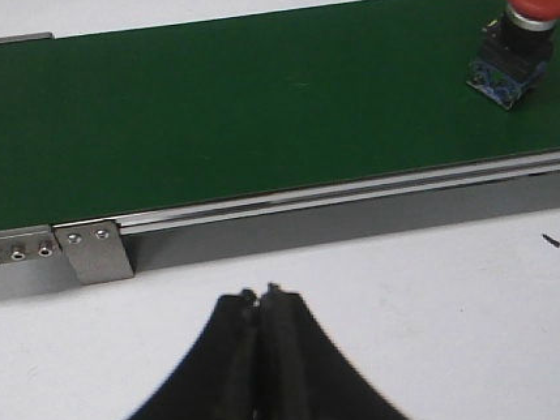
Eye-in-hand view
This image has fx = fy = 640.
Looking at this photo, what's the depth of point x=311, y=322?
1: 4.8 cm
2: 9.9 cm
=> 2
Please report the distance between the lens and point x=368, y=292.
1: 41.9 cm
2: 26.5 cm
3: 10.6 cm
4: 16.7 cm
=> 1
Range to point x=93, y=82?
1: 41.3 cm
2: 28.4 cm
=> 1
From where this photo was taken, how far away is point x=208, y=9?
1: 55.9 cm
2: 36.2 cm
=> 1
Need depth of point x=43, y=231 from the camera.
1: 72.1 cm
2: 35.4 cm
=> 2
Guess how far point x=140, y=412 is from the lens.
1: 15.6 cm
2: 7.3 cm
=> 2
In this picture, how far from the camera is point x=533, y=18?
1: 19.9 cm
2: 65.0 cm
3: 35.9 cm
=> 3
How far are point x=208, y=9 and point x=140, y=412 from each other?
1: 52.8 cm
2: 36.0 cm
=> 1
